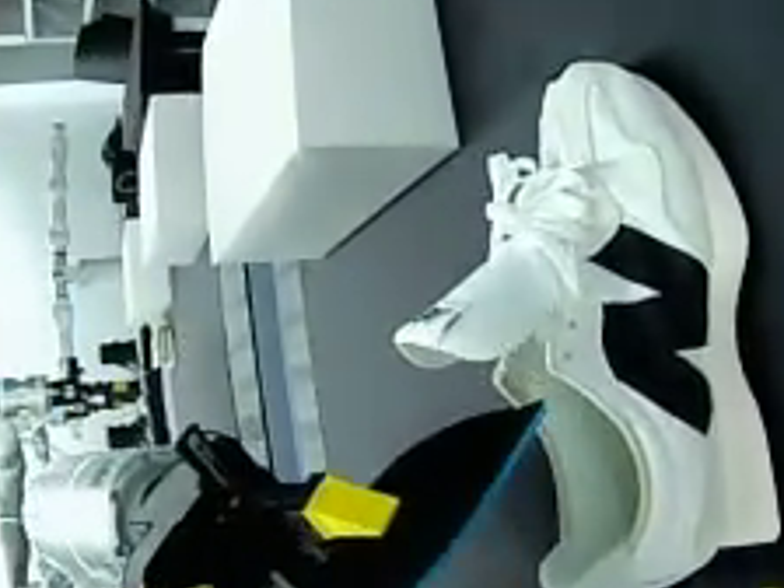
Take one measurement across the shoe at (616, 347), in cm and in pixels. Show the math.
Actual size ~ 23.9 cm
Edges: (501, 159), (736, 544)
Size in the image = sqrt((736 - 501)**2 + (544 - 159)**2) = 451 px
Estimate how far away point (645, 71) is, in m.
0.41
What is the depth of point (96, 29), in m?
3.92
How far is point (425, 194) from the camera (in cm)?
66.3
